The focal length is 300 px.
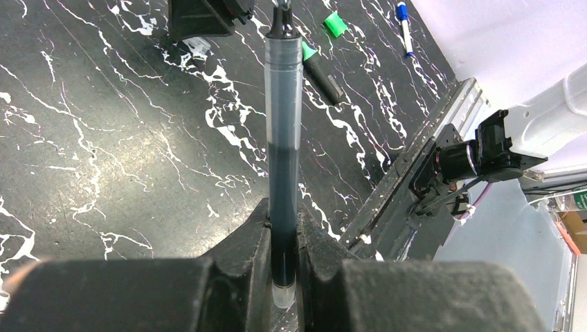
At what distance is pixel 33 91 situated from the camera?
0.236 meters

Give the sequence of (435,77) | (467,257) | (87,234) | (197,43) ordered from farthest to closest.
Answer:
(435,77)
(467,257)
(197,43)
(87,234)

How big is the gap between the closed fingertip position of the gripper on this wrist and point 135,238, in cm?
16.9

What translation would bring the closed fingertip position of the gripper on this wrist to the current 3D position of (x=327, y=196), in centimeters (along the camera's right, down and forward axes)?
(5.1, 1.6, 22.7)

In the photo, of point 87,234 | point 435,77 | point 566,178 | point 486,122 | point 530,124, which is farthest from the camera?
point 566,178

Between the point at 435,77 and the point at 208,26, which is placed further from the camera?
the point at 435,77

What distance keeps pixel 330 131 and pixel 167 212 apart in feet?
0.762

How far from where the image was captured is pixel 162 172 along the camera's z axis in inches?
10.87

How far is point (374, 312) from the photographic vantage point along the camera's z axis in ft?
0.100

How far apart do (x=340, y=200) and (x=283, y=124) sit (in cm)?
31.4

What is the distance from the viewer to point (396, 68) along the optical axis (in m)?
0.524

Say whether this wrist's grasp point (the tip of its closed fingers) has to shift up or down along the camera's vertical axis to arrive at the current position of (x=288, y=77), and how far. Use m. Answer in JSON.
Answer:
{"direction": "up", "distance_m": 0.042}

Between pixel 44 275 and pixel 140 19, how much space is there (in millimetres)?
331

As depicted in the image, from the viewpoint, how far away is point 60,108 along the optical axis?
9.58 inches

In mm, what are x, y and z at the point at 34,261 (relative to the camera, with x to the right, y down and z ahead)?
(-184, 67, 214)

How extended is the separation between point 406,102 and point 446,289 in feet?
1.764

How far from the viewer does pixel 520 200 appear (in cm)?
68.1

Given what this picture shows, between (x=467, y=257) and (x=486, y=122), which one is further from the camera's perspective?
(x=467, y=257)

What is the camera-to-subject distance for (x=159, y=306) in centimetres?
3.1

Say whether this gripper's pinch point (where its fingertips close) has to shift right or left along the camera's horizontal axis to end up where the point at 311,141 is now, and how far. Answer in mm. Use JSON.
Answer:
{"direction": "right", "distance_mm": 33}

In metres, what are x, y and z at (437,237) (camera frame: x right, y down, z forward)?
(0.241, 0.111, 0.479)

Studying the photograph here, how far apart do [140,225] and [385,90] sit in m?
0.413

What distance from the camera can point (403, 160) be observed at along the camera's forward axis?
479 mm

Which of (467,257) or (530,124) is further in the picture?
(467,257)

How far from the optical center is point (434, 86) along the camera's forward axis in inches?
22.98

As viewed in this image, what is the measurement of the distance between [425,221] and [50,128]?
0.484 metres

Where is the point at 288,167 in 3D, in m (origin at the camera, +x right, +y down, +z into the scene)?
(0.000, 0.000, 0.092)
